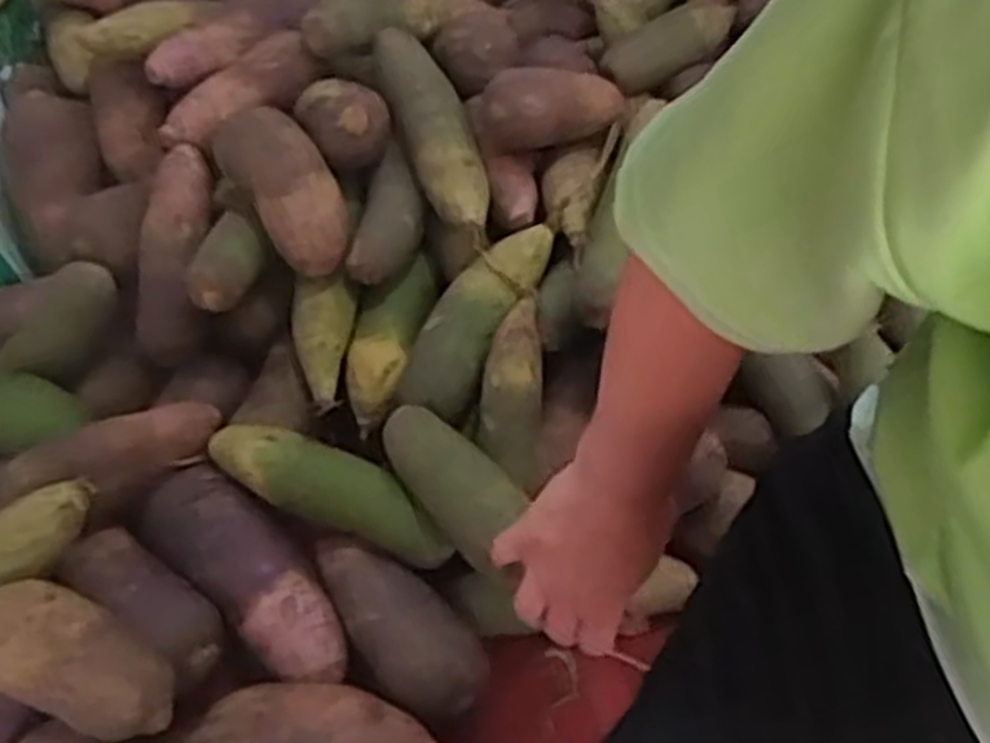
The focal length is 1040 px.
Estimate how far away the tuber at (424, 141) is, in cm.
86.7
